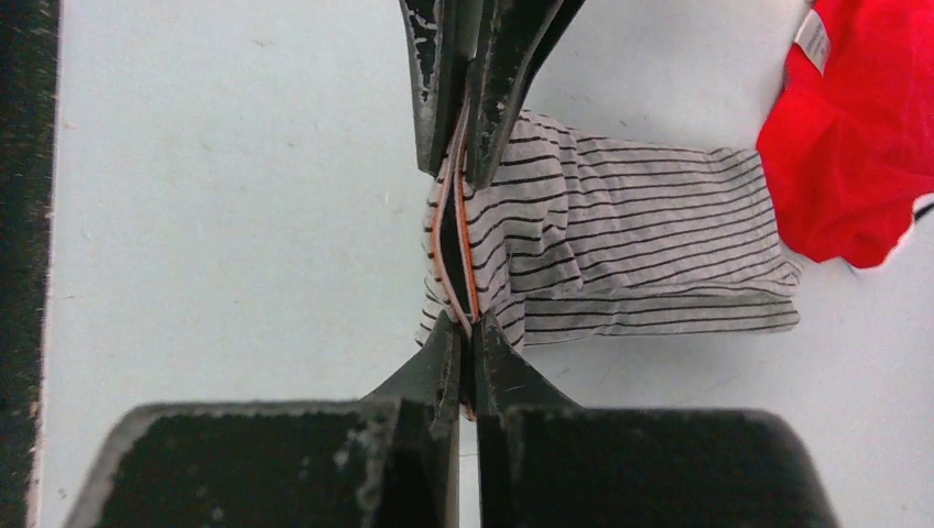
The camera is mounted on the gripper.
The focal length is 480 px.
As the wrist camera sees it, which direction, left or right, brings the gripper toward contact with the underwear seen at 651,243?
Right.
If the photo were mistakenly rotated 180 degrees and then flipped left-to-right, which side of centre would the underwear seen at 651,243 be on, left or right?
Right.
